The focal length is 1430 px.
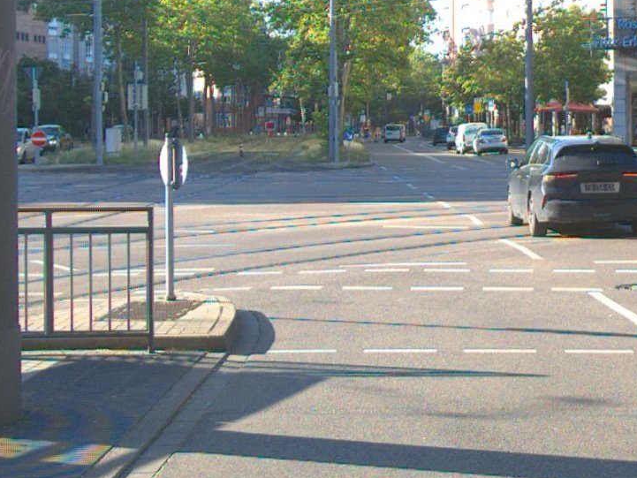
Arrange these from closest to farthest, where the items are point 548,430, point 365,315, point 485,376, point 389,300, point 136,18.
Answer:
point 548,430 → point 485,376 → point 365,315 → point 389,300 → point 136,18

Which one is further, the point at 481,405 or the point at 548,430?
the point at 481,405

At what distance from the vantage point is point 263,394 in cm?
865

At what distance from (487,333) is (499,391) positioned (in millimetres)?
2519

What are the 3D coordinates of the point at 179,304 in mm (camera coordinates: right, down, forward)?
(-1141, 507, 12107)

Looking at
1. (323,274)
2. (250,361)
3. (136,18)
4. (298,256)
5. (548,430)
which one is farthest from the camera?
(136,18)

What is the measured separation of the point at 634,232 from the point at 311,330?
34.6 feet

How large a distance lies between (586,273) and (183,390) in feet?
24.9

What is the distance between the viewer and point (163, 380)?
9.04 metres

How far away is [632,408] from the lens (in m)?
7.96

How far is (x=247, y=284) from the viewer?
15053 millimetres

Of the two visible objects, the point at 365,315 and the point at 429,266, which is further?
the point at 429,266

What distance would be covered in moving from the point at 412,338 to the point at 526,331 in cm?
96

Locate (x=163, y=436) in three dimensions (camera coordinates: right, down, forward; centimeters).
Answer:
(-78, 95, 751)

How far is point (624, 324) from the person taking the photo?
37.3 feet

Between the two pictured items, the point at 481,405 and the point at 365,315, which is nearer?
the point at 481,405

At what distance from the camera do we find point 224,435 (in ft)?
24.6

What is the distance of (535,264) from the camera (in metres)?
16.5

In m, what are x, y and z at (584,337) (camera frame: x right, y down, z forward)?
(2.00, 0.71, 10.66)

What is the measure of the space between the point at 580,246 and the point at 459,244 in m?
1.78

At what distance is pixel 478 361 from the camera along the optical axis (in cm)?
956

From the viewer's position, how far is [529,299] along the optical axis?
43.3 feet

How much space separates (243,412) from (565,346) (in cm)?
307
